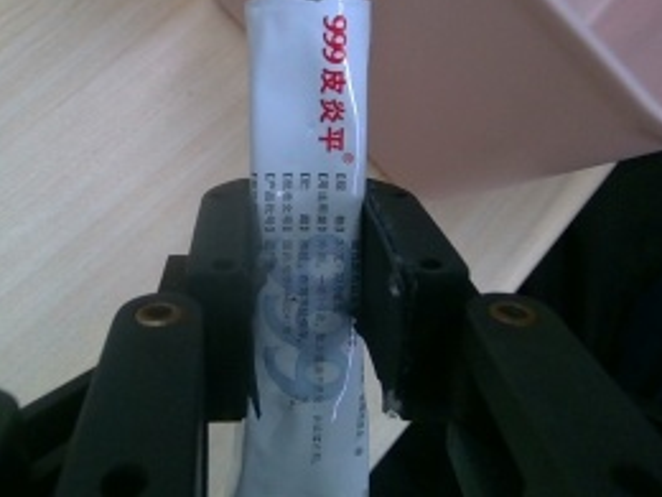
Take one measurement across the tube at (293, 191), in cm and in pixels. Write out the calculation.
Real size ≈ 1.8 cm
Endpoints: (253, 191), (362, 191)
Size in pixels = 362 - 253 = 109 px
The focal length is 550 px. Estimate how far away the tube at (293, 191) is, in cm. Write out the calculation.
Depth = focal length × real size / size in pixels = 550 × 1.8 / 109 = 9.1 cm
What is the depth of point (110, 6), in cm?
22.6
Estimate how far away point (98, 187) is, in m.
0.214
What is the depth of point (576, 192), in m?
0.266
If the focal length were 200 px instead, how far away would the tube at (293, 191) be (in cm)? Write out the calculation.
Depth = focal length × real size / size in pixels = 200 × 1.8 / 109 = 3.3 cm
